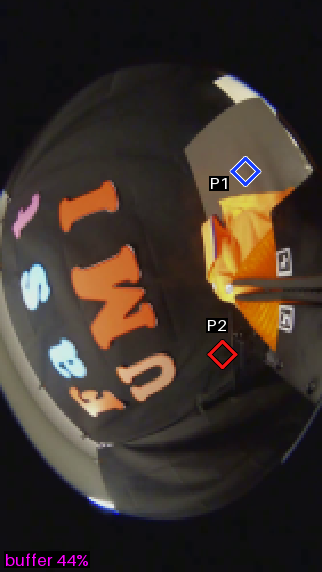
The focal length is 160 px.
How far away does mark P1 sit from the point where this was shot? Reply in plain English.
Somewhere near 18.4cm.
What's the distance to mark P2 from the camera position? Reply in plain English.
Somewhere near 91.9cm.
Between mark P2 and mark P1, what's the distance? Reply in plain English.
The distance is about 103.8cm.
